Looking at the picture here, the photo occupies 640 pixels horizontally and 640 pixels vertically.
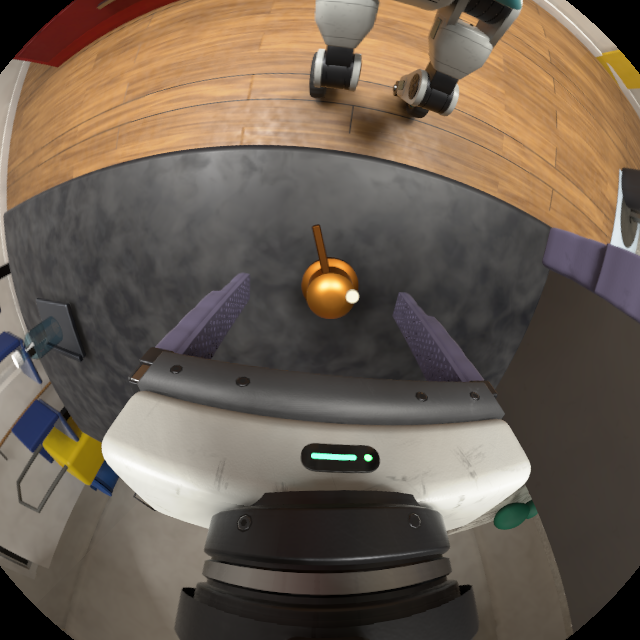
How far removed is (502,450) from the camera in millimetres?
52

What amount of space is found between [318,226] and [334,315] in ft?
0.283

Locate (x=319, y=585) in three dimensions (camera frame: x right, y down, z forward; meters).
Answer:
(0.000, 0.040, 0.021)

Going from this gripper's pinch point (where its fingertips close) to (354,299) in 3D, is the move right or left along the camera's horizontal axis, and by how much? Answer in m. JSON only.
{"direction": "right", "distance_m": 0.029}

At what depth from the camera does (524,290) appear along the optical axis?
27.4 cm

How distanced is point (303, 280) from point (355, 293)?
0.211ft

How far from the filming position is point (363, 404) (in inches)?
2.73

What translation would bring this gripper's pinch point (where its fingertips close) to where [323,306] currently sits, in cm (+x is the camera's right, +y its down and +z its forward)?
(0.0, 0.9, 2.4)

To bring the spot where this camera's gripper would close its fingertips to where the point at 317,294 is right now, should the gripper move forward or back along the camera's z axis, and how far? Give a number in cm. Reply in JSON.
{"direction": "forward", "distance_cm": 2.0}

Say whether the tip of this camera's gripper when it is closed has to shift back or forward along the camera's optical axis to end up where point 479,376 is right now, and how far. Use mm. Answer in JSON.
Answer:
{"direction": "back", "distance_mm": 103}

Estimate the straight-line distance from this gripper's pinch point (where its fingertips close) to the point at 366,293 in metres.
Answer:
0.093

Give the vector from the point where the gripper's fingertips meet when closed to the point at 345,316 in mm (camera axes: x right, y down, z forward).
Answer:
(28, 17, 91)

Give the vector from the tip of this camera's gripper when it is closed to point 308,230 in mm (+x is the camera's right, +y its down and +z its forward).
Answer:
(-16, -75, 44)

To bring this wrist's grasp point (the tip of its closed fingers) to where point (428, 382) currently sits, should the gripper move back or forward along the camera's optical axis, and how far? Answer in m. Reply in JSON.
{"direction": "back", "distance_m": 0.126}

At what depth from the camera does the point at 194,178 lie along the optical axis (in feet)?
0.718

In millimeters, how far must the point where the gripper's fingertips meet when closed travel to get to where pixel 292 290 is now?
85

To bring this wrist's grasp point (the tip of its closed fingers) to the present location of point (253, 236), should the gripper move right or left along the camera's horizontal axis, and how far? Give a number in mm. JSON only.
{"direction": "left", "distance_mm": 77}

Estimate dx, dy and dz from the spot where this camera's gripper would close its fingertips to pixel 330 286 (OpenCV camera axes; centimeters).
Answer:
(0.6, -0.9, 1.6)

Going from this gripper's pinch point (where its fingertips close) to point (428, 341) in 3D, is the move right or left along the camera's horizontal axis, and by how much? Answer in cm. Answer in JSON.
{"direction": "right", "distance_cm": 6.4}

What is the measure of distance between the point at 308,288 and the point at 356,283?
2.29 inches
